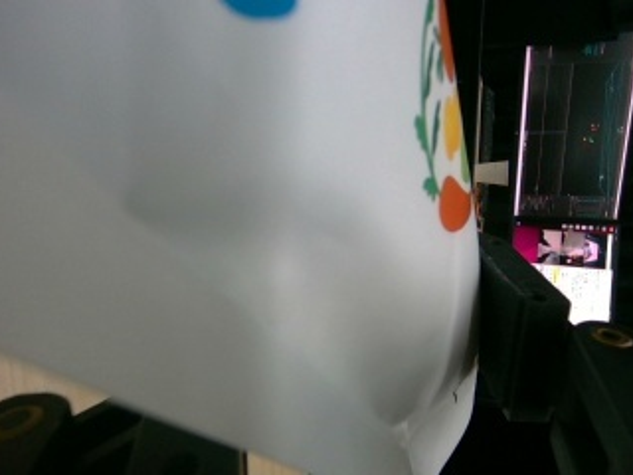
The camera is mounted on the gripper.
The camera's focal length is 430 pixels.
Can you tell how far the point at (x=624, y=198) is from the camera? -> 1.44 metres.
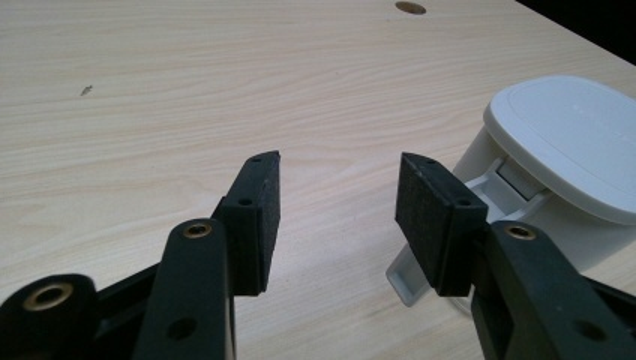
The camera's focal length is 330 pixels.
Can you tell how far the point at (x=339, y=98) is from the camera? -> 0.32 metres.
